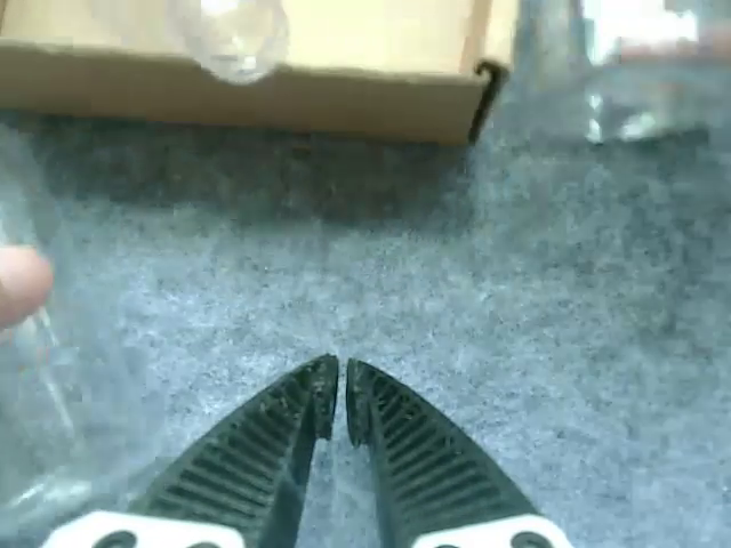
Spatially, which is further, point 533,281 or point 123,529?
point 533,281

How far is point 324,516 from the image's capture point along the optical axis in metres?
0.130

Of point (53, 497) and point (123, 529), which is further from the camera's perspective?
point (53, 497)

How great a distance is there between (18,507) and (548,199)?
6.41 inches

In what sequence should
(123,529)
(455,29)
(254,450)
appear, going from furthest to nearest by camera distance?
1. (455,29)
2. (254,450)
3. (123,529)

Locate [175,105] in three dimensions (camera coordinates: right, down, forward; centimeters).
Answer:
(-5.4, -4.5, 13.8)

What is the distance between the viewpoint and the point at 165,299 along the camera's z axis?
14.1 cm

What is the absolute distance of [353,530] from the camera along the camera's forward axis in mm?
130

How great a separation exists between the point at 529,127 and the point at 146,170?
0.108m

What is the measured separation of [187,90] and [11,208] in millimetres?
65

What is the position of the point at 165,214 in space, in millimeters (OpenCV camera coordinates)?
(-60, -17, 144)

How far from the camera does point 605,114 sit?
0.470 ft

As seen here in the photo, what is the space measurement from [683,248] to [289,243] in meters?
0.105

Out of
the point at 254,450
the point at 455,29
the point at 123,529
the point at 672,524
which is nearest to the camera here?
the point at 123,529

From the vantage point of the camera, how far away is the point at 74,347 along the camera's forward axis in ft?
0.459

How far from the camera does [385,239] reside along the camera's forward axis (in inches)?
5.55

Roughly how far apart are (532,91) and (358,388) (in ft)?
0.313

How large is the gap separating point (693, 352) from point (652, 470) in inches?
1.26

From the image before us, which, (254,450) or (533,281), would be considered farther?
(533,281)

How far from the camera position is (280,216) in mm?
143

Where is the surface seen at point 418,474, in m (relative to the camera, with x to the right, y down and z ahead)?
(0.007, 0.035, 0.090)

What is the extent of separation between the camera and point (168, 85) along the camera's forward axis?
12.7 centimetres

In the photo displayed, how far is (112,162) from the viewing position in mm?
147
